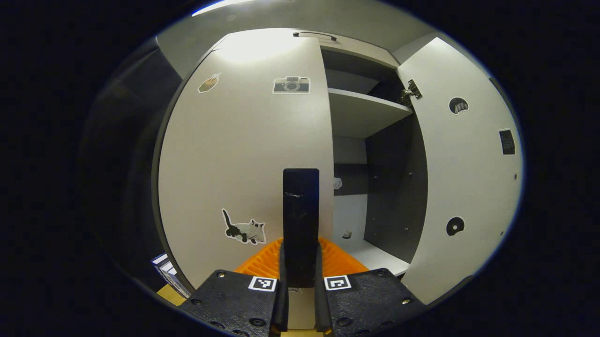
Input: Please compute the straight-line distance between point (406, 96) and point (196, 177). [inches] Just the number.
Output: 17.7
Input: Please compute the straight-line distance between point (423, 164) and point (394, 267). [inches] Just the number.
Output: 11.6
Input: Please compute the straight-line distance between point (387, 70) and point (321, 168). [inches] Just the number.
Output: 15.9
